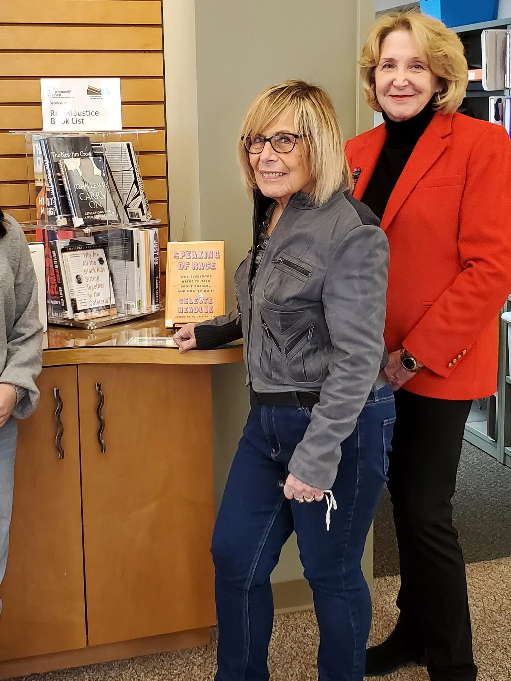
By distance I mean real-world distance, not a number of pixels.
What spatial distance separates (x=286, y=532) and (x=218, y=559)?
0.58 ft

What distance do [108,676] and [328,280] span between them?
1465 mm

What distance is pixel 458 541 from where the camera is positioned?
2.64 meters

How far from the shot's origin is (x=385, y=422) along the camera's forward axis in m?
2.01

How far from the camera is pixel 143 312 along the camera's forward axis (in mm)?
2657

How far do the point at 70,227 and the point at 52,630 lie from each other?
3.80 ft

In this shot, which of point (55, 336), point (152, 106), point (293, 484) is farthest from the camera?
point (152, 106)

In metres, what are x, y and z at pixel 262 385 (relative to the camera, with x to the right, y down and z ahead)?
(0.01, 0.10, 2.00)

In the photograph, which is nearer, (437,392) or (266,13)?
(437,392)

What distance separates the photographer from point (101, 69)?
114 inches

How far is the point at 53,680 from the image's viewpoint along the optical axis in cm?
261

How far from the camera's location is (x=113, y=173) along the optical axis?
2.63 m

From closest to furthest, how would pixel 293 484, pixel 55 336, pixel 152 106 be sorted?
pixel 293 484, pixel 55 336, pixel 152 106

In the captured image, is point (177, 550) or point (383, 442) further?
point (177, 550)

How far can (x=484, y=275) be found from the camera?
206cm

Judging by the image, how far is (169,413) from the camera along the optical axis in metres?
2.53

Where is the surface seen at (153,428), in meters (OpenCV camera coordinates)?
(-0.29, 0.25, 2.53)

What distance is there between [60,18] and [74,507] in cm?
160

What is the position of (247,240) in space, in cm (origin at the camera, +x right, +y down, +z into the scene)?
(-2, -31, 269)

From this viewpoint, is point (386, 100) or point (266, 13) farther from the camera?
point (266, 13)

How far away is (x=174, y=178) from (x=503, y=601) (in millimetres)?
1800

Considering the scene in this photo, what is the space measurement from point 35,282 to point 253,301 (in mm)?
572

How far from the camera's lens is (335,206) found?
6.25ft
